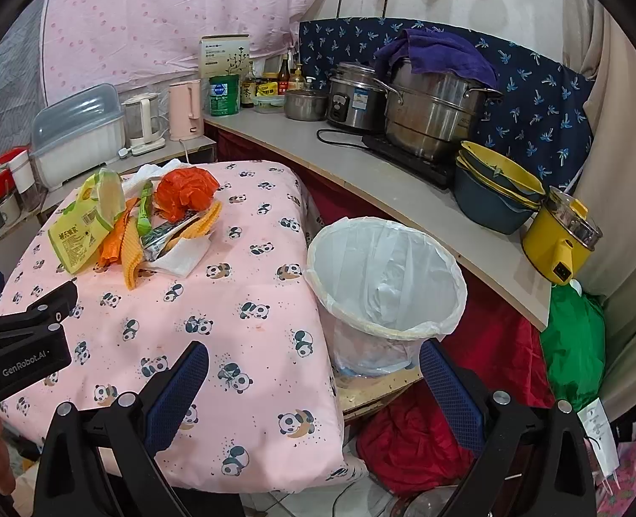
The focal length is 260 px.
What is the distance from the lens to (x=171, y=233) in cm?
32.9

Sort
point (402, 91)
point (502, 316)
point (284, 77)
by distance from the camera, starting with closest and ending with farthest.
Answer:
point (502, 316), point (402, 91), point (284, 77)

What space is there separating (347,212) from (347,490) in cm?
93.1

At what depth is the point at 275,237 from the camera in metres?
0.411

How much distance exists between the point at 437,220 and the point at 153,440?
1.751ft

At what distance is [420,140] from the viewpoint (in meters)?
0.594

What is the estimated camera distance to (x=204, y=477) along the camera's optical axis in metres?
0.159

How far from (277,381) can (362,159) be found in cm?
59.5

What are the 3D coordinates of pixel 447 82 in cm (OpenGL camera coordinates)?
(30.2, 41.5, -45.7)

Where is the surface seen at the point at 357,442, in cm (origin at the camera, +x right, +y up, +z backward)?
(14.3, -65.4, -76.1)

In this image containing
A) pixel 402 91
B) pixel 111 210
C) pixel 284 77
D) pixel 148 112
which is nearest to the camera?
pixel 111 210

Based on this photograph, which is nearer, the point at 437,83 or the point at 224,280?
the point at 224,280

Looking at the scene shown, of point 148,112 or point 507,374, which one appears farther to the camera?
point 148,112

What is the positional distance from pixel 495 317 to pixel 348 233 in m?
0.382

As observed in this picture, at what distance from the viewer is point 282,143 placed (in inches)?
27.44

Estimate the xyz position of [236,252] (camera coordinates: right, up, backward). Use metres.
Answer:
(-0.122, 0.009, -0.380)

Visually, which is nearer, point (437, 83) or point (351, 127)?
point (437, 83)

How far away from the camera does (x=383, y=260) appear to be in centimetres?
50.4

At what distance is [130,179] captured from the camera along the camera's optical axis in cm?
38.8

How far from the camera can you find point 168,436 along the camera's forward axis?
2.42 inches

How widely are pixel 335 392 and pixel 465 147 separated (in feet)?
1.740

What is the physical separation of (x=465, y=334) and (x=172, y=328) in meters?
0.599

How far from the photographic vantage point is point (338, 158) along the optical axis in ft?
2.128
